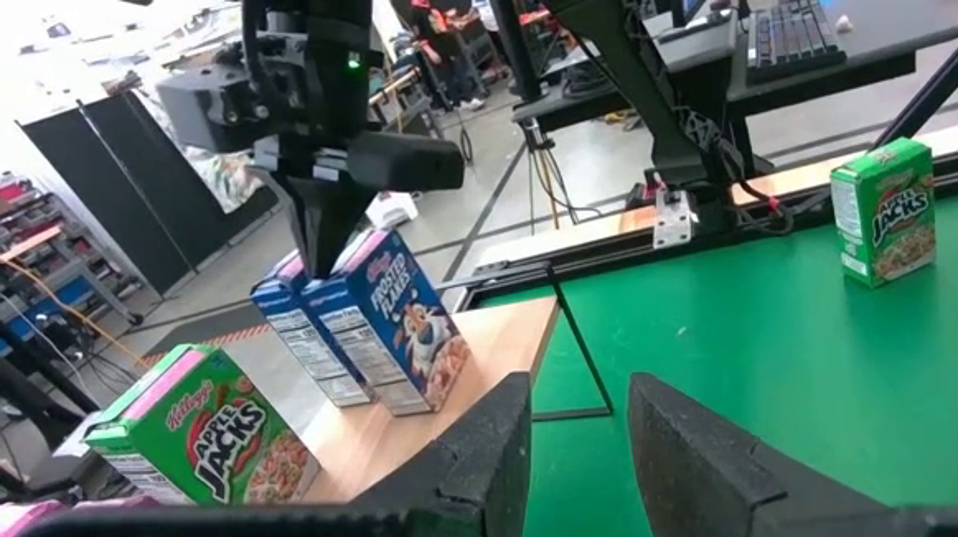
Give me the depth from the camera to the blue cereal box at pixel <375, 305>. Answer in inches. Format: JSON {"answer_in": 14}
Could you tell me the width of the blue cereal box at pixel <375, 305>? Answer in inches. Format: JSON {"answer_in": 3}
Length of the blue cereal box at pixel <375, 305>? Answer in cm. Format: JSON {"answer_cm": 13}
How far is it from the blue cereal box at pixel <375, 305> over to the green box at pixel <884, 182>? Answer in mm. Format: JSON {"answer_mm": 462}
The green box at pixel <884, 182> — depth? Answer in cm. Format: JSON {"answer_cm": 49}
